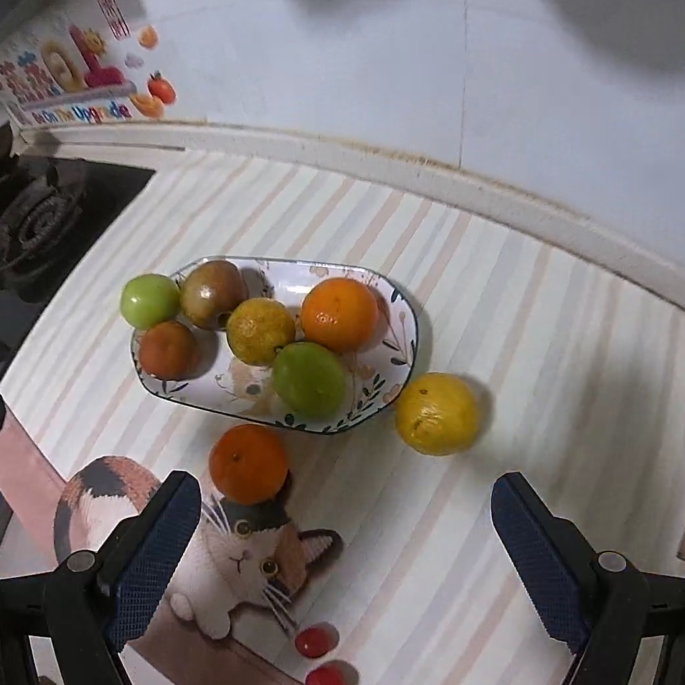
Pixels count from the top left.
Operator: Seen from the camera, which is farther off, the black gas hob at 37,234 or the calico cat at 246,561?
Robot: black gas hob
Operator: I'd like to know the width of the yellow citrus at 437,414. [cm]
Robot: 6.4
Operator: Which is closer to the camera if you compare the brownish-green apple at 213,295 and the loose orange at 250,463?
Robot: loose orange
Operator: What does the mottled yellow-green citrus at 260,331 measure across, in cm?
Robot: 5.8
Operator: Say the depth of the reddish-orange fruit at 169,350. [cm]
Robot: 32.9
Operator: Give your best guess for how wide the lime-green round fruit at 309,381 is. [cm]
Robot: 5.7
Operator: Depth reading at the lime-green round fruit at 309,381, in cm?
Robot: 30.3
